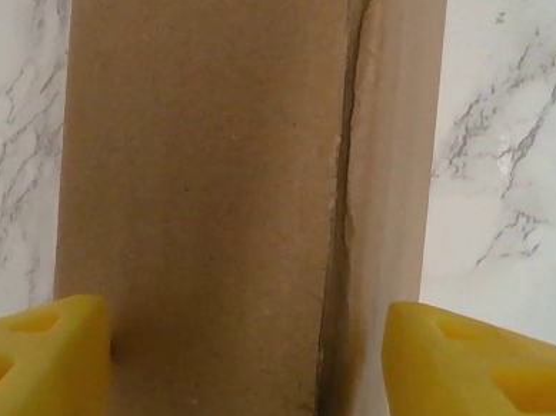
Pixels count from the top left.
- How far is it from the fingertips to the box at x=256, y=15, in centimetres? No need to be exact.
- 5 centimetres.
